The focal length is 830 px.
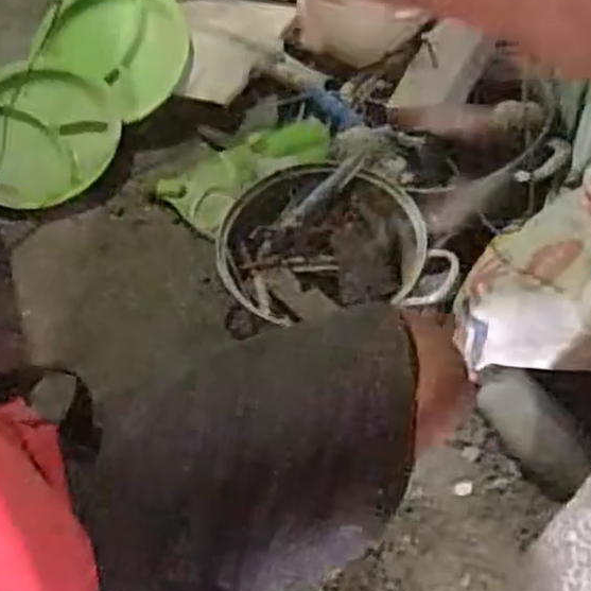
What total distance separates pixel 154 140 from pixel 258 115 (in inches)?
6.01

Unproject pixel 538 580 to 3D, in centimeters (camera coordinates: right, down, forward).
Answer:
(24.3, 28.6, 83.3)

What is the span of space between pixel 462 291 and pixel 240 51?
1.766 feet

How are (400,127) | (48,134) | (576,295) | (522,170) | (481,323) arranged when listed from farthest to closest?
(48,134), (400,127), (522,170), (481,323), (576,295)

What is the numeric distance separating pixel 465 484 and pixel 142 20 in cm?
79.7

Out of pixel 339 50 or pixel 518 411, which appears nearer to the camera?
pixel 518 411

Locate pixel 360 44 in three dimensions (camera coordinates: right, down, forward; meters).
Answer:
(0.089, -0.351, 1.210)

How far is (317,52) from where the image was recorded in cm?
127.7

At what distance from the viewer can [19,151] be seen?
1210 mm

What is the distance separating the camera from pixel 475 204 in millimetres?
1043

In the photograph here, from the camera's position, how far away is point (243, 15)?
50.40 inches

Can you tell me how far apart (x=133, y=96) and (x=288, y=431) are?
761mm

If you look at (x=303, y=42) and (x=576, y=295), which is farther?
(x=303, y=42)

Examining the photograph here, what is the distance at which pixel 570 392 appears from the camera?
867 millimetres

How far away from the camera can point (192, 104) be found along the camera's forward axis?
120.2 centimetres

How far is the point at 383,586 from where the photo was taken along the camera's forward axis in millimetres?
826

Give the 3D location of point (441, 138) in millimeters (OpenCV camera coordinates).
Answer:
(183, -197, 1087)

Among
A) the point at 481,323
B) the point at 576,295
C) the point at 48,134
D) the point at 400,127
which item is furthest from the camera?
the point at 48,134

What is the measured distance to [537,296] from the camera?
32.60 inches

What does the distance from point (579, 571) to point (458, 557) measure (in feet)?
0.462

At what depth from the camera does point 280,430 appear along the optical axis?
1.993 ft

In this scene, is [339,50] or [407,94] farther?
[339,50]

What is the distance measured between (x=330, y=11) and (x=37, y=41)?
0.440m
